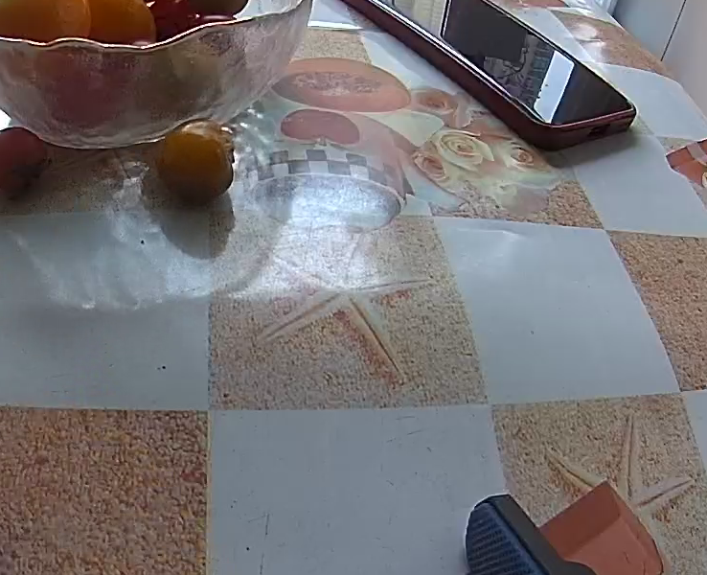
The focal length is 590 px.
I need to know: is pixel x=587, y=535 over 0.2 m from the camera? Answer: no
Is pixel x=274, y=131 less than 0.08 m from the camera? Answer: no
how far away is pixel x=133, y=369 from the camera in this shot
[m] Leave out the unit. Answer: 0.125
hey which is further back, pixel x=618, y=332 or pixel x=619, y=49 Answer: pixel x=619, y=49
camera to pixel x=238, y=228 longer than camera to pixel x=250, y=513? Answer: yes
